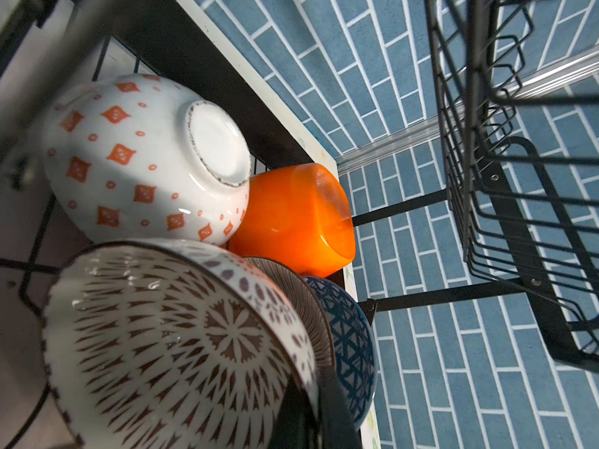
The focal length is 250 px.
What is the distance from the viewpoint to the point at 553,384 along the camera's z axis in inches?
15.02

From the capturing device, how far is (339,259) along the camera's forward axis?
217mm

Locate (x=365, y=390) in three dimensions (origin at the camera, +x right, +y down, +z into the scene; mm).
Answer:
(44, 103, 163)

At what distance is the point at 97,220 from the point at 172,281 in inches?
1.82

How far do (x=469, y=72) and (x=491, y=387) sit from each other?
554mm

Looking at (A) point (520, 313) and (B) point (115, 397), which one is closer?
(B) point (115, 397)

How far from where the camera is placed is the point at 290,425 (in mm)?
65

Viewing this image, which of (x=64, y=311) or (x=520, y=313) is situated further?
(x=520, y=313)

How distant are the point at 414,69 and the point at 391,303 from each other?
0.397 meters

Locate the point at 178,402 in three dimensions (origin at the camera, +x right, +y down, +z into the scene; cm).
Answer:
(-6.2, 8.5, 12.9)

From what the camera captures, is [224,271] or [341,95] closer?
[224,271]

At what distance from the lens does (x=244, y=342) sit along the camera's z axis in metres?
0.129

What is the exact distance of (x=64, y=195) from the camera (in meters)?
0.125

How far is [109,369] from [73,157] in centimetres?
9.3

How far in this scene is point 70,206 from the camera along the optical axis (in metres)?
0.126

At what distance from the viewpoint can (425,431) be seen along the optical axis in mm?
460

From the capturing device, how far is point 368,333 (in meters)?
0.174

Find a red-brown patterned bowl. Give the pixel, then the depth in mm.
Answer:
[178,341], 134 mm
